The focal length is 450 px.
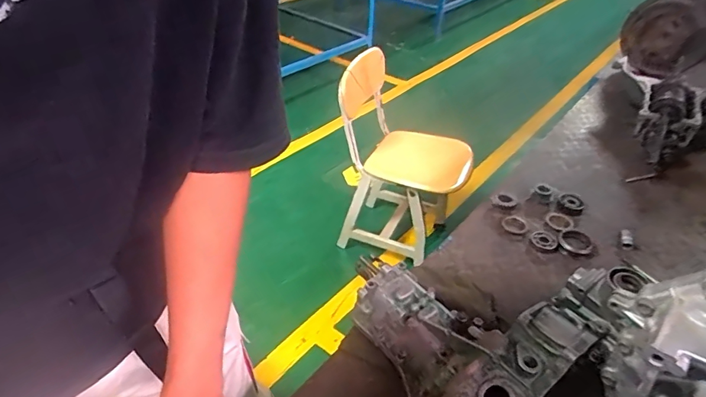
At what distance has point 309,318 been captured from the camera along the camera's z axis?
1587mm

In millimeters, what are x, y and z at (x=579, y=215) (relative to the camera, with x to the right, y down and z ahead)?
(514, 40, 1027)

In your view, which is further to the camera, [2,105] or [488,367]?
[488,367]

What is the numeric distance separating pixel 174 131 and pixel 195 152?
0.038 meters

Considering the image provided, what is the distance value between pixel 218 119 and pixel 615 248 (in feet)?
2.909

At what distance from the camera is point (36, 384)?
0.436 metres

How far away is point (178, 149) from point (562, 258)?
82.7 centimetres

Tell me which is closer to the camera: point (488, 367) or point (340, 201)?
point (488, 367)

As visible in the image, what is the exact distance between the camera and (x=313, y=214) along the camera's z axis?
2.244 metres

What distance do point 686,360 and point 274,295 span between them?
1364 mm

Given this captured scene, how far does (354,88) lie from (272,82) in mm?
1153

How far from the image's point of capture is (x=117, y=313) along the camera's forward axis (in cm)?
47.4

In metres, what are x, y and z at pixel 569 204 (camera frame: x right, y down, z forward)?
(0.526, 0.015, 1.102)

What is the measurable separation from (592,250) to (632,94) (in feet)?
2.613

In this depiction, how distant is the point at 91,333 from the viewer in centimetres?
46.1

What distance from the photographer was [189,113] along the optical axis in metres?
0.347

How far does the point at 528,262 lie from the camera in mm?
915

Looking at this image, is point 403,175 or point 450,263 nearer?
point 450,263

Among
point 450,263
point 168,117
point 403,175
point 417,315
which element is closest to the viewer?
point 168,117

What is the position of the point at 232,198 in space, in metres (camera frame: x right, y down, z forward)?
(-0.112, 0.000, 0.421)

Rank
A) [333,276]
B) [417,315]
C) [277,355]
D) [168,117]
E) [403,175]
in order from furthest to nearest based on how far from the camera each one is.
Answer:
[333,276] → [403,175] → [277,355] → [417,315] → [168,117]

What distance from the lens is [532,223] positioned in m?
1.027

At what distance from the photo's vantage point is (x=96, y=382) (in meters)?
0.500
